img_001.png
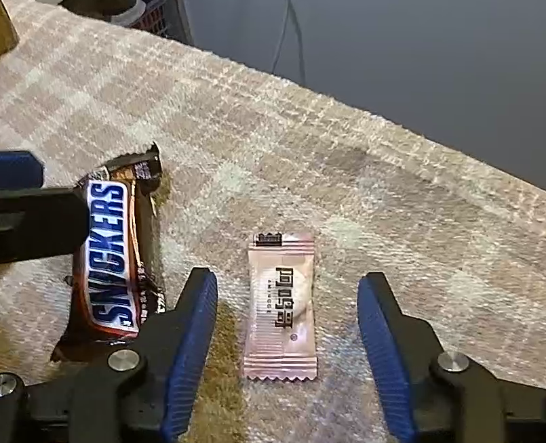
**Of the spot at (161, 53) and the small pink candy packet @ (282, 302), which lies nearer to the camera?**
It looks like the small pink candy packet @ (282, 302) is nearer.

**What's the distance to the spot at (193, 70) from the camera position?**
It's roughly 19.3 centimetres from the lens.

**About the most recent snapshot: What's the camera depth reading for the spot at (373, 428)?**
Roughly 11.3 centimetres.

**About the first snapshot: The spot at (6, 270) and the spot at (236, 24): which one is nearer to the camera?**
The spot at (6, 270) is nearer.

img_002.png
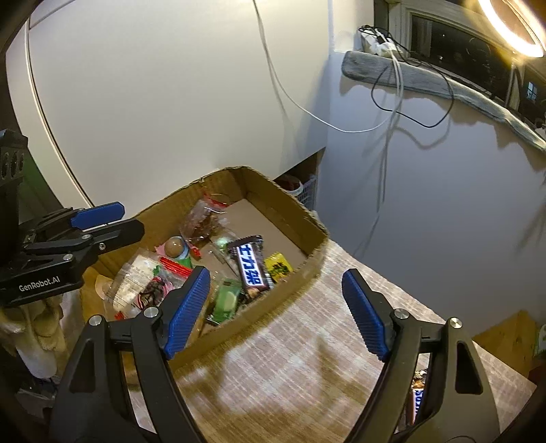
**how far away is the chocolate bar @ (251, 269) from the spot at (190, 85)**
They're about 28.7 centimetres apart.

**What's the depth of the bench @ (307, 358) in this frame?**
16.2 centimetres from the camera.

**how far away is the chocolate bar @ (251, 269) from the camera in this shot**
Depth: 20.2 centimetres.

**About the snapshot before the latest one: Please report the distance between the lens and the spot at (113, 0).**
65.4 centimetres.

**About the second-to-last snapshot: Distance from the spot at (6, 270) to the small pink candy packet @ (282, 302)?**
I get 11.3 centimetres.

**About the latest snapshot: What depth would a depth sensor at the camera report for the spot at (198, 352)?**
I'd say 15.0 centimetres.

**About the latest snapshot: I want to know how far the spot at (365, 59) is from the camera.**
37.1 centimetres, roughly.

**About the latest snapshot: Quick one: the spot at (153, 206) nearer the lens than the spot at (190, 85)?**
Yes.

